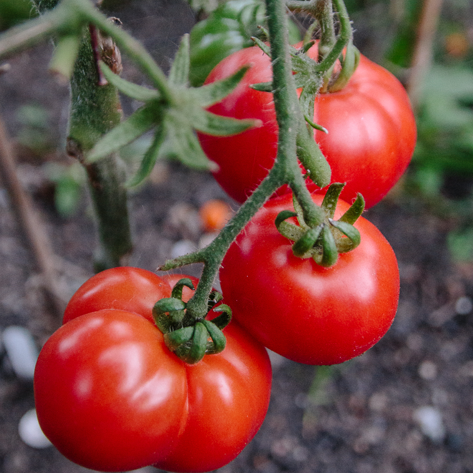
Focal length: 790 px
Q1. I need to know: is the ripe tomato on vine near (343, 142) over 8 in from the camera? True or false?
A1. True.

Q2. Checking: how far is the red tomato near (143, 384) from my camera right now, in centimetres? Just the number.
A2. 24.9

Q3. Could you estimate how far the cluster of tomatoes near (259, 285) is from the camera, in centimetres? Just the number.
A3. 25.5

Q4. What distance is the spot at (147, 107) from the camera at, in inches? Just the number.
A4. 8.3

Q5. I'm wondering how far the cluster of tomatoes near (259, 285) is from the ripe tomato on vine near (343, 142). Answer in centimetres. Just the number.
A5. 6.2

